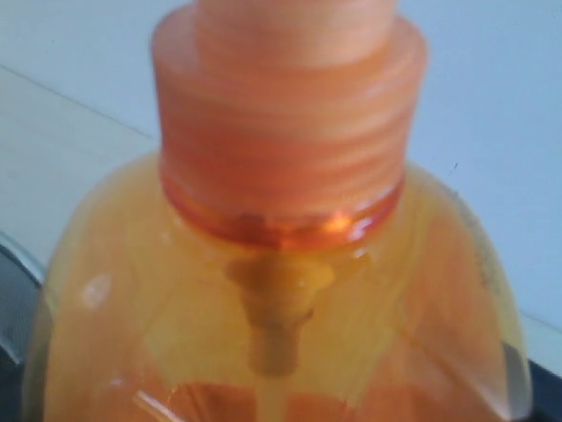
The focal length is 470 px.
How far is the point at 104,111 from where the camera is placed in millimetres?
428

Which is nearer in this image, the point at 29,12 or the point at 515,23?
the point at 515,23

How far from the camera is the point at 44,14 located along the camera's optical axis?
395 mm

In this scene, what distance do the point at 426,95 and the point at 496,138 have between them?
0.06 meters

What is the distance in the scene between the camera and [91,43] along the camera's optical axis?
39.5 cm

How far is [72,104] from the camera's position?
0.41 metres

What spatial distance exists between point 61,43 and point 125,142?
0.342ft

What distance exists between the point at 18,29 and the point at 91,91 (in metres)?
0.08

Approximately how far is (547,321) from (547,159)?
0.15 meters

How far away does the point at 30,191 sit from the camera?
32.8cm

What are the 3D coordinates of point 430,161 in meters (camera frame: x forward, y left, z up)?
(0.357, -0.113, 0.037)

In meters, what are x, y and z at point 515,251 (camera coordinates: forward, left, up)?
(0.375, -0.183, -0.032)

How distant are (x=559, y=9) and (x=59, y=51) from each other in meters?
0.38

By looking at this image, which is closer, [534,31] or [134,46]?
[534,31]

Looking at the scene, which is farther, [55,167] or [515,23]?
[55,167]

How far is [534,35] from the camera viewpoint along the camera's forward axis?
0.29 meters

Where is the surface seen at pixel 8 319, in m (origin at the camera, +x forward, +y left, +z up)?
(0.187, 0.108, -0.043)

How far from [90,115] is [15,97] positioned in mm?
59

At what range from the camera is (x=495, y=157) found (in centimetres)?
33.8

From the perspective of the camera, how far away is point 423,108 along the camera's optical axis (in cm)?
33.5

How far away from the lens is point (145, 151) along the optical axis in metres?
0.40
